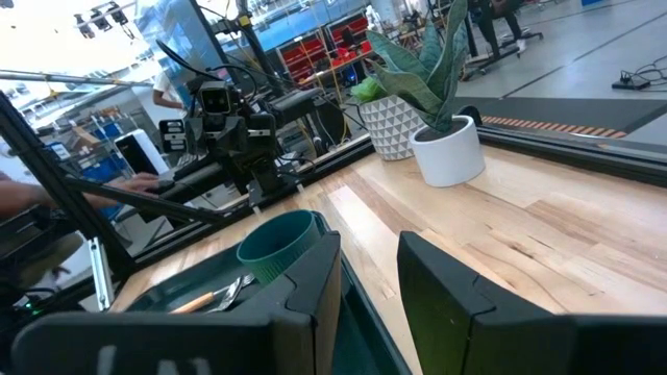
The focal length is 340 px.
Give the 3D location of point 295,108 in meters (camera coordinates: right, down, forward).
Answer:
(-0.141, -0.295, 1.236)

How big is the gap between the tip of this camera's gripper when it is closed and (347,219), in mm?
451

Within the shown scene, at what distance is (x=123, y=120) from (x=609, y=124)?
4948mm

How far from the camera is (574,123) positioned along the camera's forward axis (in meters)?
2.583

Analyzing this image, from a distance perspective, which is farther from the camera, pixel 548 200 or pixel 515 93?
pixel 515 93

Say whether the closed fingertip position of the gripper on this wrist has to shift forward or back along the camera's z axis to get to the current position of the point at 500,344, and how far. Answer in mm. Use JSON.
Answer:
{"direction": "back", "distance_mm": 60}

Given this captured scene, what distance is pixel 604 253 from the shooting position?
0.297m

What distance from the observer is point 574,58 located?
12.327 ft

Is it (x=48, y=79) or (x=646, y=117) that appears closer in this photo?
(x=646, y=117)

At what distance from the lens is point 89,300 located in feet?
2.346

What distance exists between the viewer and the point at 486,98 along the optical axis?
12.586 ft

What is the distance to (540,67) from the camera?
3.808m

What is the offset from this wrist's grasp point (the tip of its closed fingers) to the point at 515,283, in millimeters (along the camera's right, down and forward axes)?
(157, 69, 198)

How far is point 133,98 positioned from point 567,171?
189.89 inches

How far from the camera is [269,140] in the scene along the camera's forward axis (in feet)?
1.982

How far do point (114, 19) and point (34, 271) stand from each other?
4.341 meters

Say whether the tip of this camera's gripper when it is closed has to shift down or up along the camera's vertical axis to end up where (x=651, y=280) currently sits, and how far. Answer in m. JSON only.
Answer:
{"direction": "down", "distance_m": 0.053}

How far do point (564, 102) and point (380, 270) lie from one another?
3364 mm

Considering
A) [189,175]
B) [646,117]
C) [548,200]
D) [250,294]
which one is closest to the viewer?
[548,200]

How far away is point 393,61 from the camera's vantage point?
49.8cm

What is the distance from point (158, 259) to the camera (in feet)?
2.431

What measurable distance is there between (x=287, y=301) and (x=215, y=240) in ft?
2.332

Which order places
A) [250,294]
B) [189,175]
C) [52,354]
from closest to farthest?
[52,354]
[250,294]
[189,175]

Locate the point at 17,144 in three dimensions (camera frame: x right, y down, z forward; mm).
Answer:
(-629, -89, 660)

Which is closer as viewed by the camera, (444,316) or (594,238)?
(444,316)

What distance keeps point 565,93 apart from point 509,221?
348.7 cm

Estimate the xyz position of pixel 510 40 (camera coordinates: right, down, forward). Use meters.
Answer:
(2.531, -2.135, 4.771)
